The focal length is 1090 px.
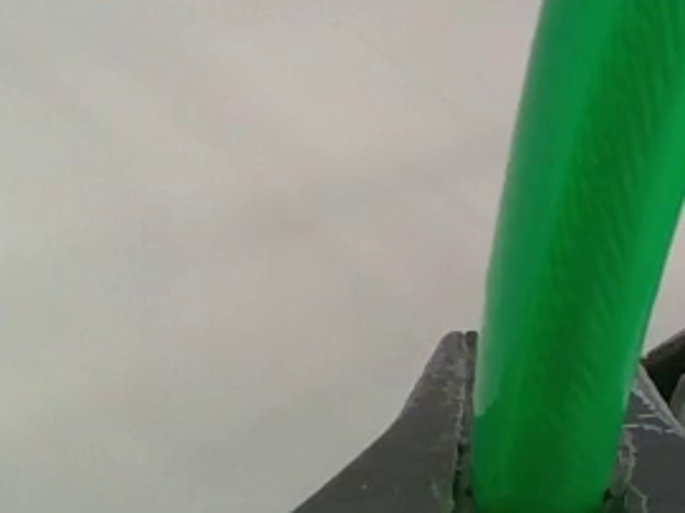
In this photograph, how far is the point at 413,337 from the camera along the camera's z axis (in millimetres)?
452

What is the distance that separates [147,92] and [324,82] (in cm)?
10.0

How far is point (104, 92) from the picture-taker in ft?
1.780

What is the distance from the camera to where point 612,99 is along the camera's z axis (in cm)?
6.9

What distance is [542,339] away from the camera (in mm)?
80

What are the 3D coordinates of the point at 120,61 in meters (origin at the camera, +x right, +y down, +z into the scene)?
(-0.106, -0.097, 0.568)

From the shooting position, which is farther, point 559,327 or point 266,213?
point 266,213

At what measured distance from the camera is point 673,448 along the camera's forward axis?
9.8cm

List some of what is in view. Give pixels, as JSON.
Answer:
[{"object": "cable", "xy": [633, 72]}]

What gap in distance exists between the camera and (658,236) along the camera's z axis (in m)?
0.076

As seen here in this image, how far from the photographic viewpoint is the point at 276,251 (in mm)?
477

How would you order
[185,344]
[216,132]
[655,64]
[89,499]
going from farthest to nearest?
[216,132], [185,344], [89,499], [655,64]

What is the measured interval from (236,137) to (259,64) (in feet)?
0.246

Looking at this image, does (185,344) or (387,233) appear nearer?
(185,344)

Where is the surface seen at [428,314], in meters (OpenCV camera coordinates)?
(0.038, 0.025, 0.466)

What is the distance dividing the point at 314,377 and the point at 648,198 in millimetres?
354

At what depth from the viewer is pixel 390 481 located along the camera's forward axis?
3.72 inches

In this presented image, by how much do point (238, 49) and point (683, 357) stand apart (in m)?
0.451
